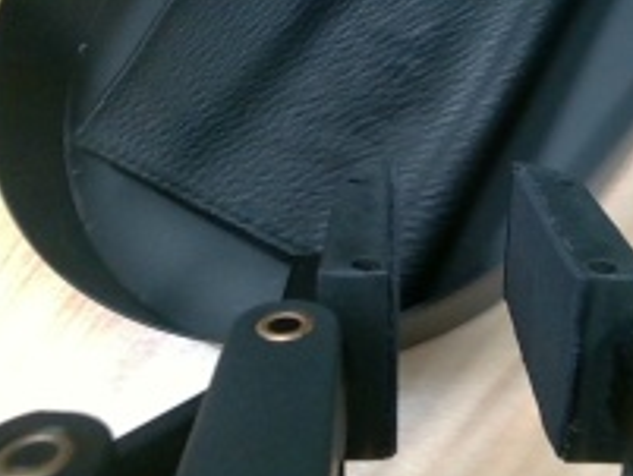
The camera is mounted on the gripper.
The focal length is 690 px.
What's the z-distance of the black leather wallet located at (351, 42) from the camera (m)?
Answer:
0.168m or so.
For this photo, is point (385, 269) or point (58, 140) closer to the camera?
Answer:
The nearer one is point (385, 269).
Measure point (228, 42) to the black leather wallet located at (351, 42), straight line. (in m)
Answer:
0.034m or so.
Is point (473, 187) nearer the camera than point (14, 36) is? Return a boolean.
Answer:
true
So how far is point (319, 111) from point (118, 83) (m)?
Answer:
Roughly 0.061m in a straight line.
